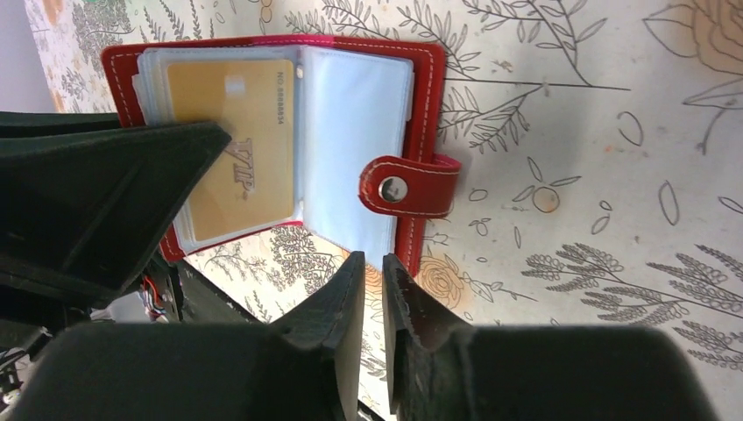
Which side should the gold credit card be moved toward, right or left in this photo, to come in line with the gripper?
right

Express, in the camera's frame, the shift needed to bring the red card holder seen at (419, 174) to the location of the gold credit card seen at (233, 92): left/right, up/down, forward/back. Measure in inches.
3.1 inches to the left, then 1.5 inches up, then 0.8 inches forward

